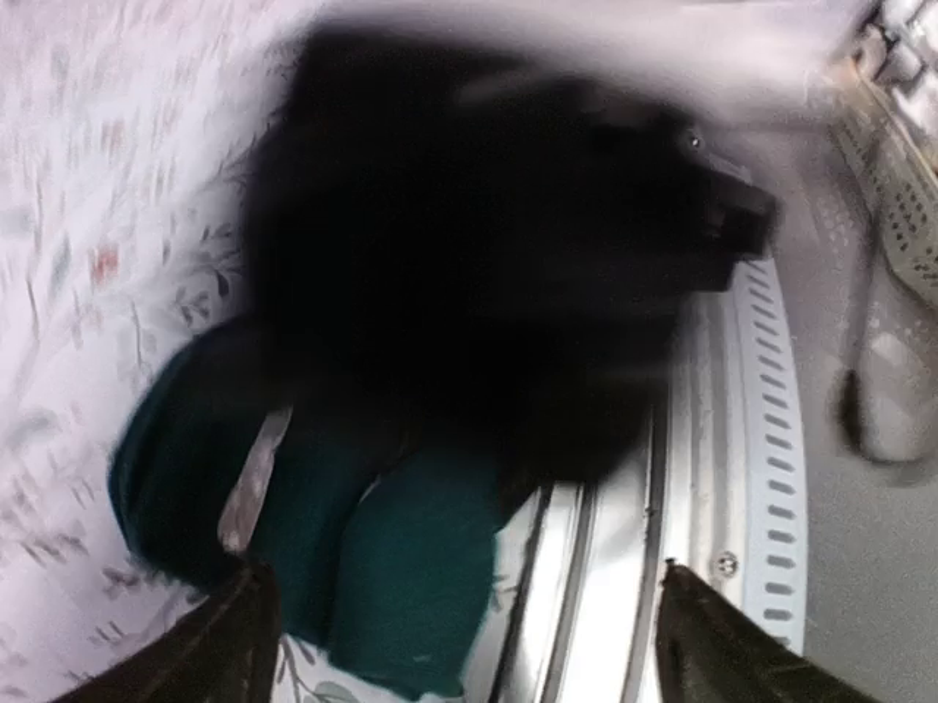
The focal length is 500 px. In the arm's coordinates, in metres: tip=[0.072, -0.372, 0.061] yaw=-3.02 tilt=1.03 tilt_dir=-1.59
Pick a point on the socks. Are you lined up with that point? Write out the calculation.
Socks: at (397, 573)
Going straight down, the gripper lands at: (457, 599)
Error right in the picture ≈ -0.013 m
Error up in the picture ≈ 0.006 m
Picture right, in the arm's axes = (cos(yaw), sin(yaw)) = (cos(-3.02), sin(-3.02)) = (-0.993, -0.121)
Picture up, in the arm's axes = (-sin(yaw), cos(yaw)) = (0.121, -0.993)
Move = error right × picture right + error up × picture up = -0.013 × (-0.993, -0.121) + 0.006 × (0.121, -0.993) = (0.014, -0.004) m
New position = tip + move = (0.072, -0.372) + (0.014, -0.004) = (0.086, -0.376) m
Length of the move = √(0.014² + (-0.004)²) = 0.015 m
Lined up (within 0.02 m)? 0.015 < 0.02, so yes
